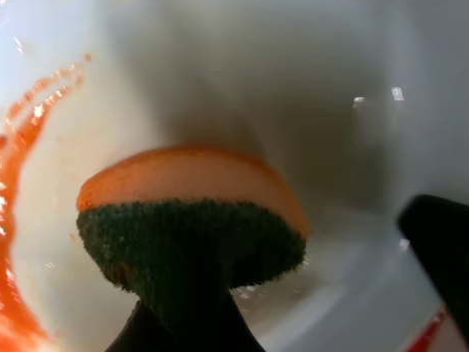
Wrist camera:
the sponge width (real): 5 cm.
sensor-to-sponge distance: 7 cm.
